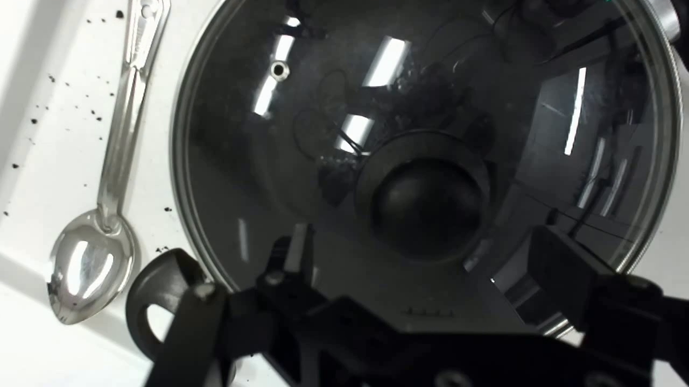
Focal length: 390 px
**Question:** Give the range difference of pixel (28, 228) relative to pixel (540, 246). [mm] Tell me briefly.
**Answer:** The difference in camera distance, pixel (28, 228) minus pixel (540, 246), is 204 mm.

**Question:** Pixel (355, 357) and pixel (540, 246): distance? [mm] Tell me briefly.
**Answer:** As the crow flies, pixel (355, 357) to pixel (540, 246) is 103 mm.

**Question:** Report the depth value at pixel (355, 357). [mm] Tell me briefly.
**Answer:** The distance between the lens and pixel (355, 357) is 82 mm.

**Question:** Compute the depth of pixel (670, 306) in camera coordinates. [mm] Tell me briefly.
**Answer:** The z-distance from the camera to pixel (670, 306) is 113 mm.

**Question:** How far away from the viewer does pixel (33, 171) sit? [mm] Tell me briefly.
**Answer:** The distance between the lens and pixel (33, 171) is 340 mm.

